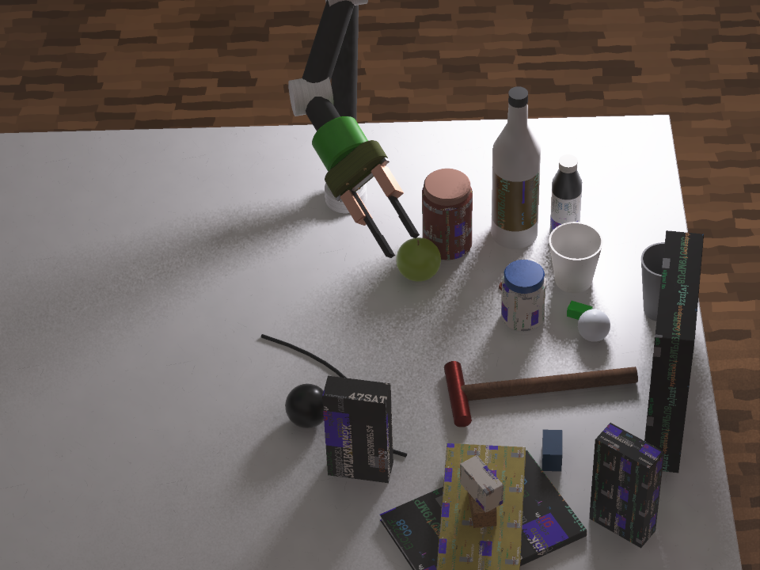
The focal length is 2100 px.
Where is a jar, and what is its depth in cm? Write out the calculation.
Position in the image: (448, 212)
Edges: (447, 169), (447, 259)
Size in pixels = 259 - 169 = 90 px
Real size ≈ 14.9 cm
Distance = focal length * real size / size in pixels = 2100 * 14.9 / 90 = 347.7 cm
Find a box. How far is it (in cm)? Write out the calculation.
Position in the image: (625, 484)
Edges: (592, 481), (659, 489)
Size in pixels = sqrt((659 - 592)^2 + (489 - 481)^2) = 67 px
Real size ≈ 9.7 cm
Distance = focal length * real size / size in pixels = 2100 * 9.7 / 67 = 304.0 cm
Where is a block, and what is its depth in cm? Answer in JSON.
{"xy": [577, 309], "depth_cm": 328.1}
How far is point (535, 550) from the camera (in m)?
2.971
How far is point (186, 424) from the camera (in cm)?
316.6
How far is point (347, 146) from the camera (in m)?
2.994
